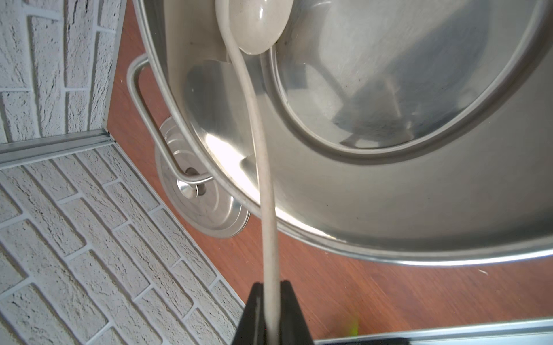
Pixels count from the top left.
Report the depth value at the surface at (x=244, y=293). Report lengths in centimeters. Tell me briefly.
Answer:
Estimated at 48.8 cm.
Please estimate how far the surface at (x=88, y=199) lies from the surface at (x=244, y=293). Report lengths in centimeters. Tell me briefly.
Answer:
~43.7 cm
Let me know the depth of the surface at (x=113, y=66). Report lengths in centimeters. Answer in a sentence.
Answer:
The camera is 42.7 cm from the surface at (x=113, y=66).
